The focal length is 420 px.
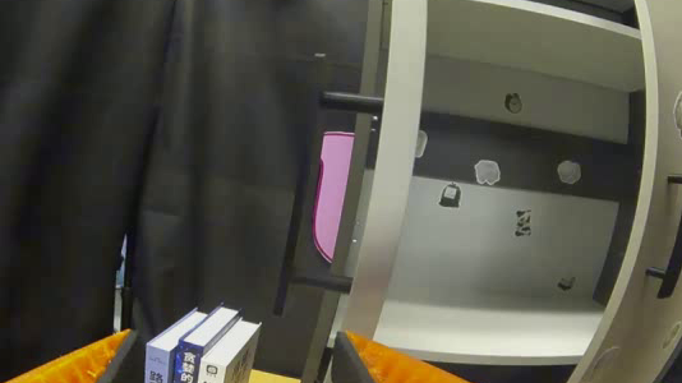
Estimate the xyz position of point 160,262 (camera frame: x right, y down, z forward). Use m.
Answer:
(-0.340, 0.162, 0.720)

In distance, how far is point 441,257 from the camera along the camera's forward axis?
65.5 centimetres

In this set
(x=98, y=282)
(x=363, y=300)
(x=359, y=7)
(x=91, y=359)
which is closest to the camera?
(x=91, y=359)

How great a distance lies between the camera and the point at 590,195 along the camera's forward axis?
25.45 inches

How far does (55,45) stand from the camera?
40.8 centimetres

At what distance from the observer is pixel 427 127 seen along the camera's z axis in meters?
0.646

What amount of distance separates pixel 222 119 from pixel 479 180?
486 millimetres

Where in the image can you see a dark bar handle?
(300,220)

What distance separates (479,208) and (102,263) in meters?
0.643

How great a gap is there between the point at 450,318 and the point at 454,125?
33.5cm

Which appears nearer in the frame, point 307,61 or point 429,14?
point 429,14

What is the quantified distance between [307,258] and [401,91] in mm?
645

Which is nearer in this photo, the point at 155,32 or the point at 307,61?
the point at 155,32

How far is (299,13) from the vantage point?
731 mm

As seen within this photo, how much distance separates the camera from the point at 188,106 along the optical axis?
714 millimetres

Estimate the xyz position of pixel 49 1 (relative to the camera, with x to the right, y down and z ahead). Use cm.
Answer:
(-36.7, -28.3, 37.6)

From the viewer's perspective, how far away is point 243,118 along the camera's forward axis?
29.61 inches

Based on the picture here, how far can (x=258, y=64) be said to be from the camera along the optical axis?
2.438 ft
